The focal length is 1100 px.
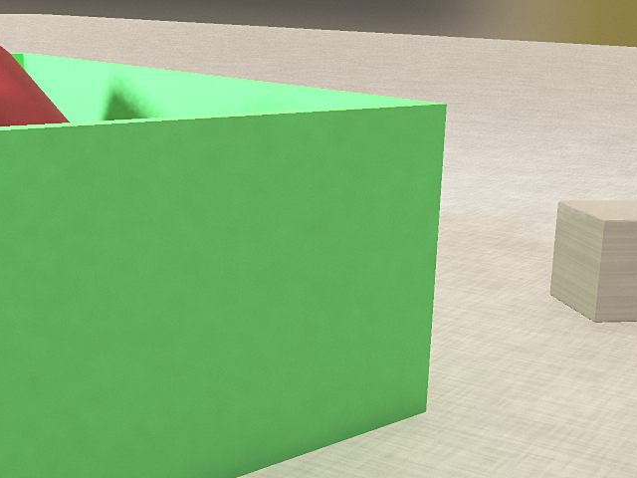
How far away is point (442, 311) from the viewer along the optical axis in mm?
575

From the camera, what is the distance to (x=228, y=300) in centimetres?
34.9

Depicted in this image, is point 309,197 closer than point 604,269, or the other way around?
point 309,197

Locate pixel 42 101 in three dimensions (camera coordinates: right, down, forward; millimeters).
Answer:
(-118, -59, 471)

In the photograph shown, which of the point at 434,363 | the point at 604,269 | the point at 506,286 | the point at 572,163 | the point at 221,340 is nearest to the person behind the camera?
the point at 221,340

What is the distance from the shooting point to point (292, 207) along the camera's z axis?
1.185 feet

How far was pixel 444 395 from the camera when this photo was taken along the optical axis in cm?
45.1

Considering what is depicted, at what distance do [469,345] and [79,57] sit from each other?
2.174 metres

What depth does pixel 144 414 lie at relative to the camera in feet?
1.093

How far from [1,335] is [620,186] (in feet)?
2.613

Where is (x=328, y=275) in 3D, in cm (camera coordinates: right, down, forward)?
(0.4, 1.2, 37.9)

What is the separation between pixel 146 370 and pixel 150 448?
0.025 m

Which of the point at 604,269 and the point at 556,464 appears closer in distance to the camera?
the point at 556,464

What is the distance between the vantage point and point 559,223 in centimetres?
60.3

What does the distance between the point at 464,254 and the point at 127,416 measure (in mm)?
409

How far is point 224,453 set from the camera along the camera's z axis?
0.360 meters

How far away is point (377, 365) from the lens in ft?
1.334
